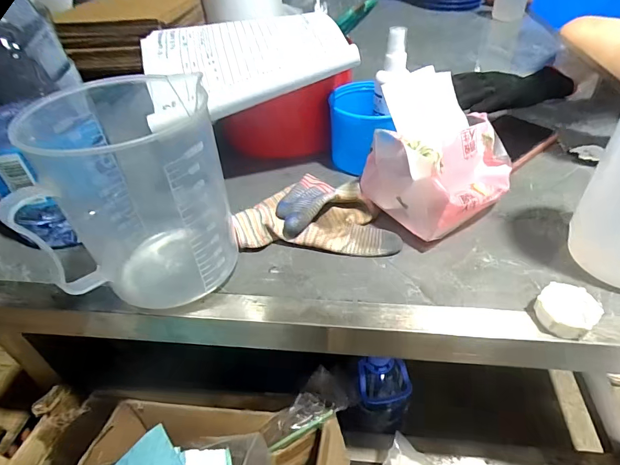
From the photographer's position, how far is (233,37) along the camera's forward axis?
1.445ft

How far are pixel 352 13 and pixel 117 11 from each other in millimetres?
613

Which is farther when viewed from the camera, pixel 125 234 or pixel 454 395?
pixel 454 395

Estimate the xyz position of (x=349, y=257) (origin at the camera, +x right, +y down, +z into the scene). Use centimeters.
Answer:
(3.5, 2.2, 34.1)

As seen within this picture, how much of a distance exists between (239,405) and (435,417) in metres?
0.363

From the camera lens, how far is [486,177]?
0.361m

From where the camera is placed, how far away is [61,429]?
0.452m

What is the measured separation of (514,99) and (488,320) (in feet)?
1.252

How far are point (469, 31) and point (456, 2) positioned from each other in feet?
0.854

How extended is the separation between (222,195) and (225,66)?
7.10 inches

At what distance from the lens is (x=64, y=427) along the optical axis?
1.494 feet

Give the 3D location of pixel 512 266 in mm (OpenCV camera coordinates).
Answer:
(171, 28, 320)

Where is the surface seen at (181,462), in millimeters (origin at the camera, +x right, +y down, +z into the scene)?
(-121, 220, 386)

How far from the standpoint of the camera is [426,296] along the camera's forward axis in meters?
0.303

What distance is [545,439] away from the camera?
621mm

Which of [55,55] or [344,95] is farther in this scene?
[344,95]

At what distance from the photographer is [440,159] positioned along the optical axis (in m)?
0.305

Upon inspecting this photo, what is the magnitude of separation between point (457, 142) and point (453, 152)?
0.040ft

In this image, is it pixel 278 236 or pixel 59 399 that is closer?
pixel 278 236

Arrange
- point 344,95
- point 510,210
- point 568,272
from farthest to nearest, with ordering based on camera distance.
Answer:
1. point 344,95
2. point 510,210
3. point 568,272

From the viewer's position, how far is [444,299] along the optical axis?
30.0cm

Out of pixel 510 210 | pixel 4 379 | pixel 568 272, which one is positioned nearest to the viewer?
pixel 568 272

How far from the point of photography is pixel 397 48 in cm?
39.0
